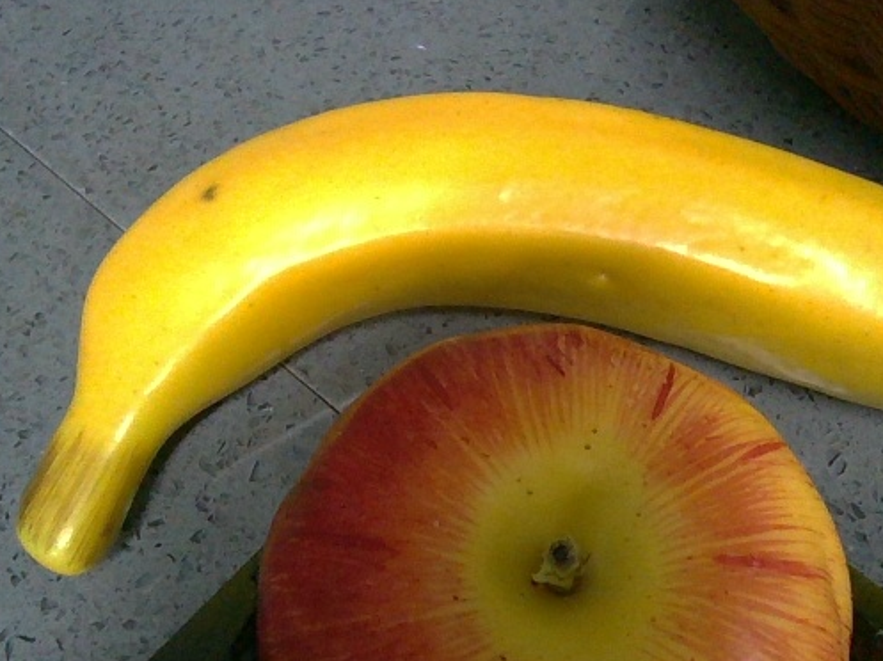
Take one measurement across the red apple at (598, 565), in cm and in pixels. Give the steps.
Real size: about 5.9 cm
Edge pixels: (263, 565), (844, 565)
Size in the image = 844 - 263 = 581 px
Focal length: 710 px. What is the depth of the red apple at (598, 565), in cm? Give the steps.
Depth = focal length * real size / size in the image = 710 * 5.9 / 581 = 7.2 cm
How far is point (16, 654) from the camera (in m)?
0.129
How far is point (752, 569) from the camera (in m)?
0.068
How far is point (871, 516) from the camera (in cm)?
13.6
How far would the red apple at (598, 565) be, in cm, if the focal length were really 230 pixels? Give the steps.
Depth = focal length * real size / size in the image = 230 * 5.9 / 581 = 2.3 cm
